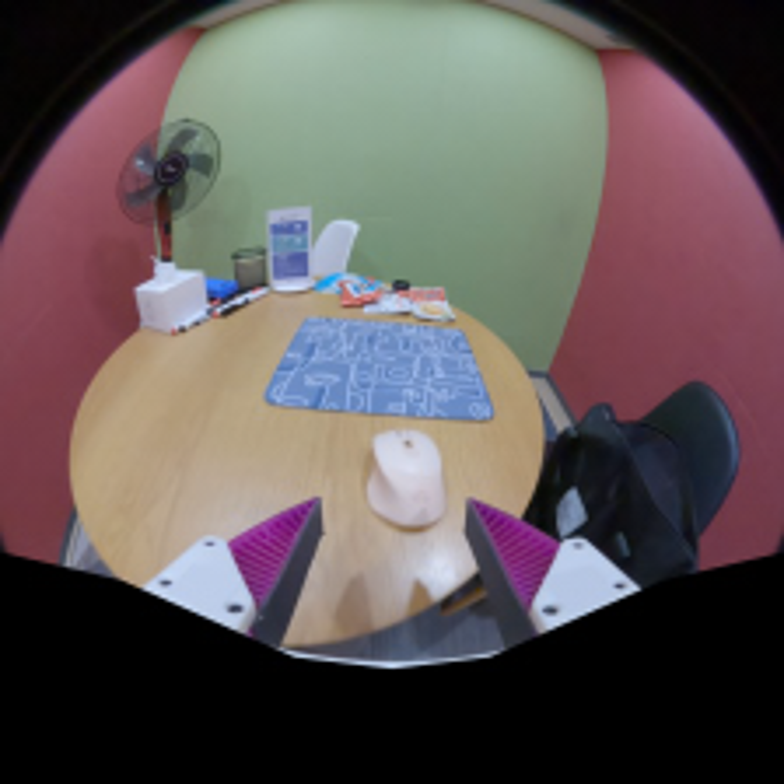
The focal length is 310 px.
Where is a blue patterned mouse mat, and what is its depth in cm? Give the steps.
Location: (376, 358)
Endpoints: (280, 360), (479, 376)
Apparent size = sqrt((479 - 280)^2 + (376 - 360)^2) = 200 px
Physical size ≈ 30.2 cm
Distance from the camera = focal length * physical size / apparent size = 310 * 30.2 / 200 = 46.8 cm
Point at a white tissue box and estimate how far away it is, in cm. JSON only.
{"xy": [169, 299], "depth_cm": 45.1}
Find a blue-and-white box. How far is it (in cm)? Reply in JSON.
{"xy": [288, 253], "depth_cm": 61.1}
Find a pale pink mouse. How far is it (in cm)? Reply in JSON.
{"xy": [407, 477], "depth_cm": 25.5}
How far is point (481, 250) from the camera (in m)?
1.35
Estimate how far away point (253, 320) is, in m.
0.54
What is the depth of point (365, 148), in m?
1.02
